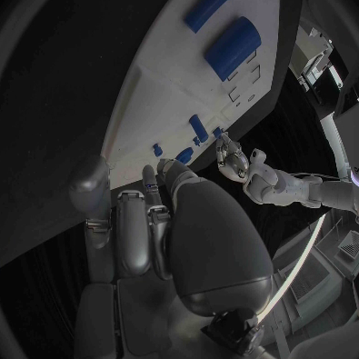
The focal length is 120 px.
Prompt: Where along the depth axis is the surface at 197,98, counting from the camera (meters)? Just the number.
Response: 0.179

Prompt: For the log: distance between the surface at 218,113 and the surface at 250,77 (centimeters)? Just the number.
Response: 10.4

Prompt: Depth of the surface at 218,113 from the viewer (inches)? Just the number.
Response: 10.2

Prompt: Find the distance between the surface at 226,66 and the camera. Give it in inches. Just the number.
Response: 4.1

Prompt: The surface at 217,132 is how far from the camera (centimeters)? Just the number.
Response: 31.3

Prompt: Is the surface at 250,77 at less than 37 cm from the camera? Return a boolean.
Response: True

